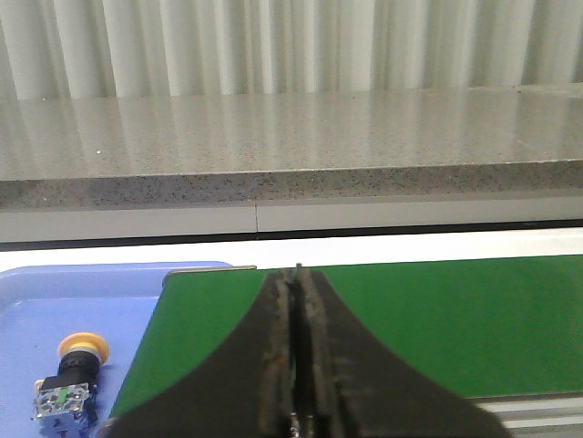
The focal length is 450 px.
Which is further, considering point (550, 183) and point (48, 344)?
point (550, 183)

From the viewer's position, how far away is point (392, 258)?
1.683 feet

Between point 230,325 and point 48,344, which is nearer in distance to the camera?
point 230,325

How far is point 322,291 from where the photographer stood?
0.10 metres

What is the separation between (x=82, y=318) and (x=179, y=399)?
426mm

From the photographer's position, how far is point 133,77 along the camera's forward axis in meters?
1.01

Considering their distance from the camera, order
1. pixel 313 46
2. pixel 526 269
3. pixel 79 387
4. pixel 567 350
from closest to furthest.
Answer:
pixel 567 350, pixel 79 387, pixel 526 269, pixel 313 46

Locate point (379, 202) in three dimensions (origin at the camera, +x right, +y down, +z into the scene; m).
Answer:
(0.111, 0.004, 0.567)

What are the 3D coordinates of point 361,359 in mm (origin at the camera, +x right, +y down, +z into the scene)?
(11, 26, 73)

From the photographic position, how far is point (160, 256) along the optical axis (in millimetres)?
544

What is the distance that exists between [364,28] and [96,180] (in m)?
0.70

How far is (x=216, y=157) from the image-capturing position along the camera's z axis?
1.944 feet

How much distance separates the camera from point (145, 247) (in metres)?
0.56

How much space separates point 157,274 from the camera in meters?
0.46

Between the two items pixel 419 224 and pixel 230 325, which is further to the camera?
pixel 419 224

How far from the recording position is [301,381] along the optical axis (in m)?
0.09

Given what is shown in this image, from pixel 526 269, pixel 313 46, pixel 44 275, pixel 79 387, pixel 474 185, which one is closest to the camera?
pixel 79 387

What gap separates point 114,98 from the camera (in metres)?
1.01

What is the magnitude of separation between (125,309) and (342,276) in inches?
8.83

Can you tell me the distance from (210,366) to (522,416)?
25.3cm

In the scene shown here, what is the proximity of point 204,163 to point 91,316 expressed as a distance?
0.733 feet

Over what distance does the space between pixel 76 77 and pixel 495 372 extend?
0.99 m

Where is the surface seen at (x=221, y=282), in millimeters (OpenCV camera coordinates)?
(-57, 68, 365)
